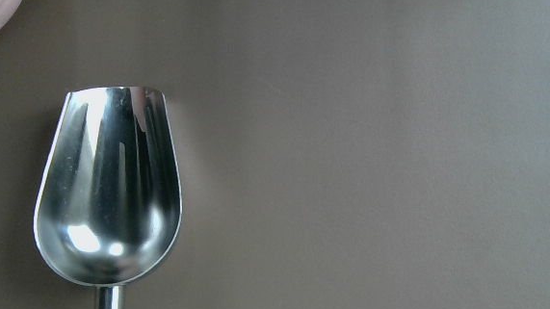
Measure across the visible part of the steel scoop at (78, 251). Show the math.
True span ≈ 7.7 cm
Opposite edges: (35, 241), (151, 270)
Span in pixels = sqrt((151 - 35)^2 + (270 - 241)^2) = 120 px
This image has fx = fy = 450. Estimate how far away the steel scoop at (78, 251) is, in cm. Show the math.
Distance from the camera = focal length * true span / span in pixels = 450 * 7.7 / 120 = 28.9 cm
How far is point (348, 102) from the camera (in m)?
0.336
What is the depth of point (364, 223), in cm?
33.5
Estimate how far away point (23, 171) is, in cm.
33.2
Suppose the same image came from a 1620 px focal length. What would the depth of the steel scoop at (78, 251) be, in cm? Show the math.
Distance from the camera = focal length * true span / span in pixels = 1620 * 7.7 / 120 = 104.0 cm
